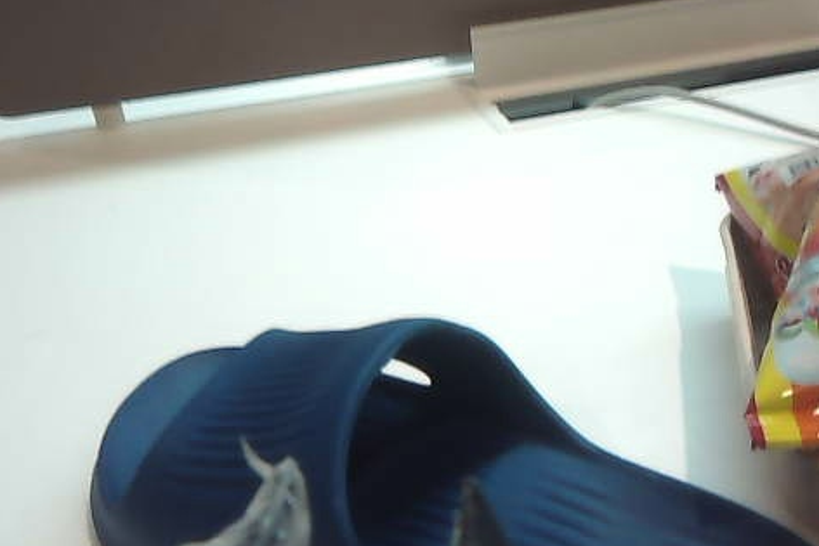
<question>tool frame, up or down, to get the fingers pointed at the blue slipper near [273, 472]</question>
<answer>Down.</answer>
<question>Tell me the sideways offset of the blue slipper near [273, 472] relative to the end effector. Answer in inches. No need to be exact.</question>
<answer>2 in left.</answer>
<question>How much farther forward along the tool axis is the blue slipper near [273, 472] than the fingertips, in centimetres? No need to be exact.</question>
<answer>Approximately 10 cm.</answer>
